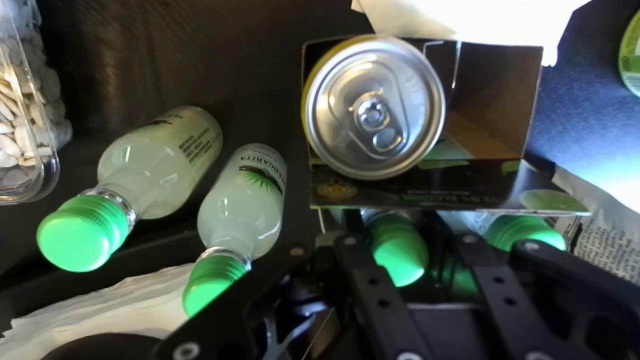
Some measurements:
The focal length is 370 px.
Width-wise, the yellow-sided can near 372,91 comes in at 5.7 centimetres.
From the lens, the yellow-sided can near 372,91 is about 14.6 centimetres away.
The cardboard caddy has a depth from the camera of 17.5 centimetres.
